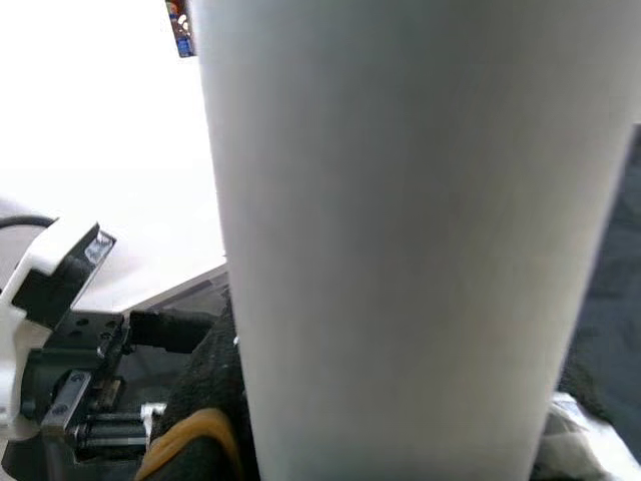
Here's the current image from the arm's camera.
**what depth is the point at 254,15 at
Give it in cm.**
4.2cm

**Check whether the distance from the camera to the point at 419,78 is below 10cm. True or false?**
true

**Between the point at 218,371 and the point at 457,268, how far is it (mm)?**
44mm

